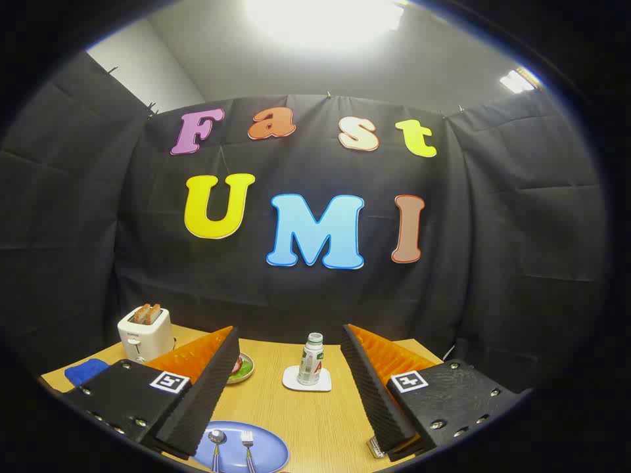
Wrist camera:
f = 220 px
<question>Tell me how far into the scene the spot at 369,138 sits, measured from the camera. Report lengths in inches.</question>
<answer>Around 30.6 inches</answer>
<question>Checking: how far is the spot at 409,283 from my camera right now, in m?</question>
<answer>Around 0.752 meters</answer>
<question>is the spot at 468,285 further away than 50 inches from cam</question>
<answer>No</answer>
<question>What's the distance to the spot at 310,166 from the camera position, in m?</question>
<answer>Around 0.758 meters</answer>
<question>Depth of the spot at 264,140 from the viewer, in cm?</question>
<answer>Around 76.3 centimeters</answer>
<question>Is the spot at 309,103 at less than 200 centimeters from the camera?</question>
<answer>Yes</answer>
